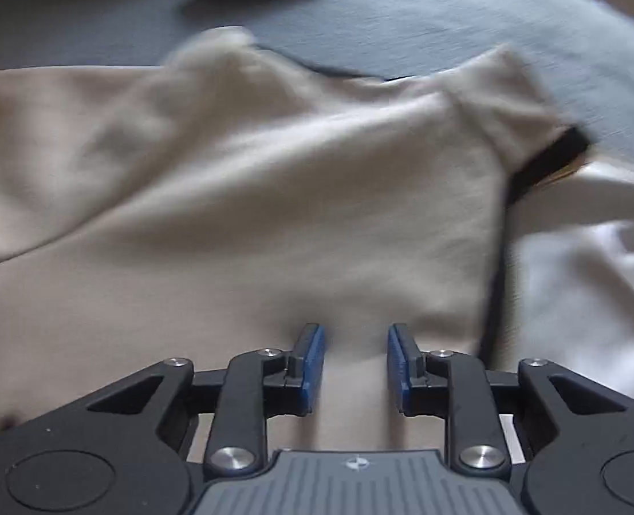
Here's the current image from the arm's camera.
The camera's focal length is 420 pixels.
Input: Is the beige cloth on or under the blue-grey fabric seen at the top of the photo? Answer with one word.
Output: On
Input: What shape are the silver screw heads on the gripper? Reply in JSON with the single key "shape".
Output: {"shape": "round"}
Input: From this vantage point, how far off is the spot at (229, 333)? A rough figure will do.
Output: 154 millimeters
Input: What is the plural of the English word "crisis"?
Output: Crises
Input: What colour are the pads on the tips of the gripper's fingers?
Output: Dark blue
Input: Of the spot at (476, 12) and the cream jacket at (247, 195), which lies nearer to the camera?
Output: The cream jacket
